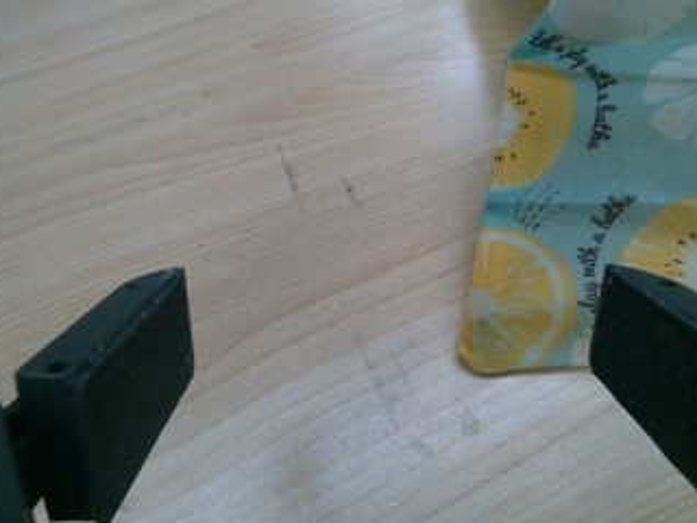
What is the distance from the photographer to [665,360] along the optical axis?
0.256ft

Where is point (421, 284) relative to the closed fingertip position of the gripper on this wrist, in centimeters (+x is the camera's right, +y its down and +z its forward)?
(1.8, 0.1, 5.6)

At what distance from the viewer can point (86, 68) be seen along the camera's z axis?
26.2 cm

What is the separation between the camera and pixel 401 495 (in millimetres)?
134

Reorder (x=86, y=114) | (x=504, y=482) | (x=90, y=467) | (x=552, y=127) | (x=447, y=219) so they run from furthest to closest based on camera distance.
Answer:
(x=86, y=114) > (x=447, y=219) > (x=552, y=127) > (x=504, y=482) > (x=90, y=467)

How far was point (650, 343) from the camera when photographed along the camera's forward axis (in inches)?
3.20

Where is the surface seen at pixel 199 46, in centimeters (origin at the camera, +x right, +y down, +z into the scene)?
(-8.3, -12.0, 26.2)

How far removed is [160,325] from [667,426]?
3.45 inches

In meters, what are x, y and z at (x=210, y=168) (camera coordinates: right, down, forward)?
(-0.062, -0.041, 0.211)

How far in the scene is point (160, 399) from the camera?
83 mm

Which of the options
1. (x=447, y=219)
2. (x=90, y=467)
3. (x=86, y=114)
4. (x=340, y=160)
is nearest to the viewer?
(x=90, y=467)

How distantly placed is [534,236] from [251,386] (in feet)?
0.340

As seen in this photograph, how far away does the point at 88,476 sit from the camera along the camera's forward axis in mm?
62

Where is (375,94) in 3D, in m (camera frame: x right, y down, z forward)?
(0.013, -0.079, 0.225)

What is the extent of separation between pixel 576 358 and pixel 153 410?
0.401ft

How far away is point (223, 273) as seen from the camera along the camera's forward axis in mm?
180

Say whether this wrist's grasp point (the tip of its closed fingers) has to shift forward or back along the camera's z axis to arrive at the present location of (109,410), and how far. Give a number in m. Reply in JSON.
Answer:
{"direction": "back", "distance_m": 0.048}

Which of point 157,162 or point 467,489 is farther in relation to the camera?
point 157,162

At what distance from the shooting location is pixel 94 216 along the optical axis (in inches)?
7.97

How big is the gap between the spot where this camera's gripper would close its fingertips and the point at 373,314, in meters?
0.052

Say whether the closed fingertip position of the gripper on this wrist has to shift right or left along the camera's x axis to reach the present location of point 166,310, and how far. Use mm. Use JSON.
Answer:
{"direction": "left", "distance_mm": 41}

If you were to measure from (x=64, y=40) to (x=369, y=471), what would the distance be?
29.9 cm

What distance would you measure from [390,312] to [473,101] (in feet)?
0.372

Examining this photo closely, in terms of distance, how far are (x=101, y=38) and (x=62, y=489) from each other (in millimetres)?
292

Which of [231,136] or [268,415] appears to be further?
[231,136]

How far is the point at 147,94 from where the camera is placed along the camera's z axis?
244mm

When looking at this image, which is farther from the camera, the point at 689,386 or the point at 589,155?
the point at 589,155
